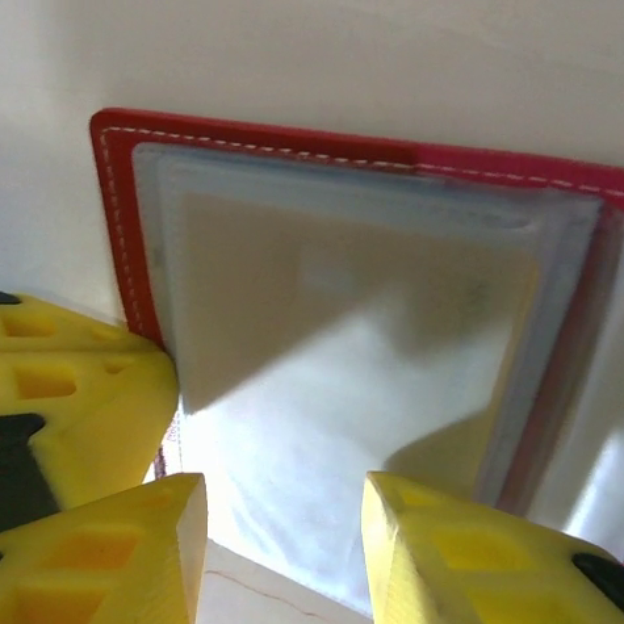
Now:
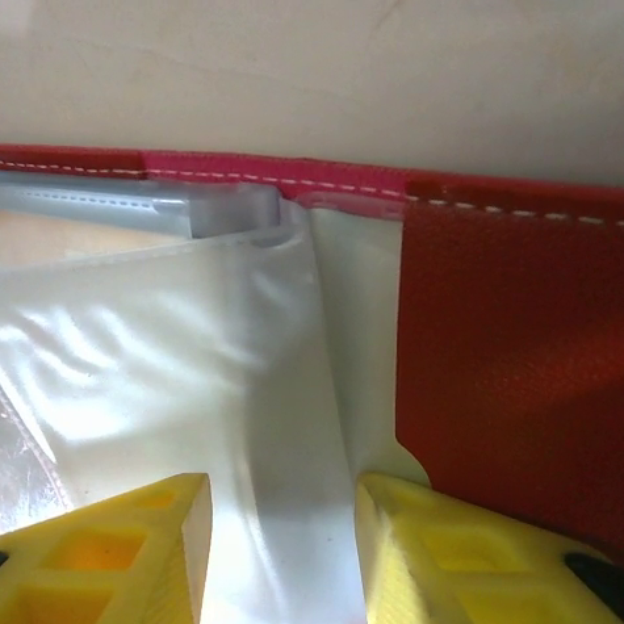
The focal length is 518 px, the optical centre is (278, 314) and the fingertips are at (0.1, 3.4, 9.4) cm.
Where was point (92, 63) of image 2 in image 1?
[372, 37]
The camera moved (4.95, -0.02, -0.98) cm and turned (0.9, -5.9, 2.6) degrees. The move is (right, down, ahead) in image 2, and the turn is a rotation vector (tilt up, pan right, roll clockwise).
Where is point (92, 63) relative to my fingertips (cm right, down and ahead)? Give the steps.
In image 1: (372, 37)
Lens distortion: small
Without the rotation = (372, 37) rotated by (-0.9, 5.9, -2.6) degrees = (414, 36)
Disparity in x = 414 - 92 = 322 px
Pixels from centre = 414 - 278 = 136 px
Depth = (focal length * move right - pixels from centre * move ahead) / disparity = (518 * 4.95 - 136 * (-0.98)) / 322 = (2564.1 - (-133.28)) / 322 = 2697.38 / 322 = 8.4 cm
Right of the camera = (x - centre x) * depth / focal length = (92 - 278) * 8.4 / 518 = -3.0 cm
Down from the camera = (y - centre y) * depth / focal length = (63 - 314) * 8.4 / 518 = -4.1 cm
Offset = (right, down, depth) - fingertips = (-3.0, -4.1, 8.4) - (0.1, 3.4, 9.4) = (-3.1, -7.5, -1.0) cm
Would the fingertips close on that exact spot? no
